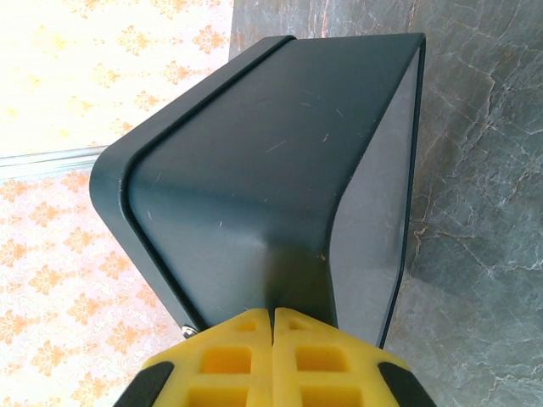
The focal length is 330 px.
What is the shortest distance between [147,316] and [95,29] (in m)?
0.512

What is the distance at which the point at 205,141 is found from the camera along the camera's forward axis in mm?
103

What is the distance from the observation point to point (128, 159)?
0.099 meters

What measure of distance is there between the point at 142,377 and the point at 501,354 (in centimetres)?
19.5

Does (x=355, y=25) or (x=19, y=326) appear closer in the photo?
(x=355, y=25)

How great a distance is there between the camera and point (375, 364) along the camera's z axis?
6.4 cm

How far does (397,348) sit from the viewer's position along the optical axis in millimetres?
268

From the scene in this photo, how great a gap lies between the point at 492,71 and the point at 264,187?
0.459 ft

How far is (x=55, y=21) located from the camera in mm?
486

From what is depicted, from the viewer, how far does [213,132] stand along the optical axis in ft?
0.348

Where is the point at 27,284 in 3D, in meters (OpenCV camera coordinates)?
(-0.473, 0.160, 0.628)

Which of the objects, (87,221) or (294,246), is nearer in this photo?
(294,246)

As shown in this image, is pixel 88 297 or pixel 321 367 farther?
pixel 88 297

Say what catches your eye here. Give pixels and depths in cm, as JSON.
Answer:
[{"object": "box", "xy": [254, 153], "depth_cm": 9.5}]

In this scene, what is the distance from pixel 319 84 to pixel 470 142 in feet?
0.338

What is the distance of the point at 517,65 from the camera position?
145 mm

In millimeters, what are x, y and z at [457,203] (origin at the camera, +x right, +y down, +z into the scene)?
(104, 1, 187)

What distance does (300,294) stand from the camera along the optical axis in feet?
0.283
